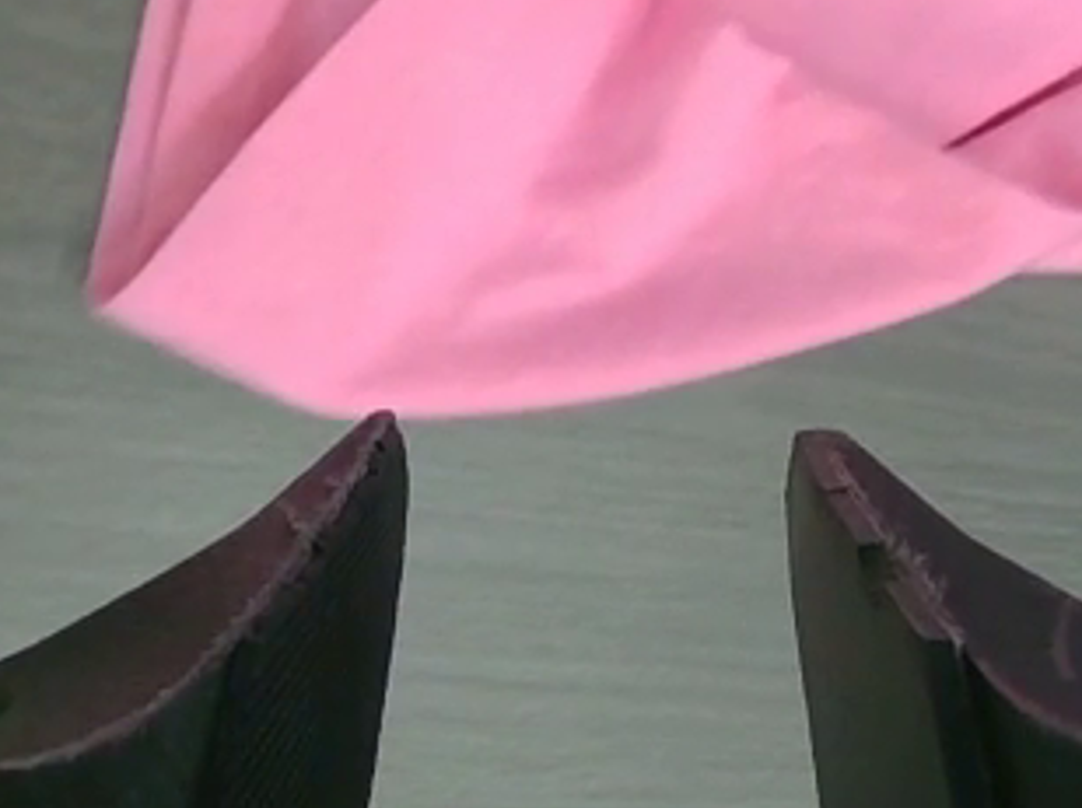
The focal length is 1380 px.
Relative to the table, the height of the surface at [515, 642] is 0mm.
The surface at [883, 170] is 19mm above the table.
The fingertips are 163mm off the table.
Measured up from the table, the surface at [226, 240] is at 18mm.
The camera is 298mm above the table.
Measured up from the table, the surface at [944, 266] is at 28mm.
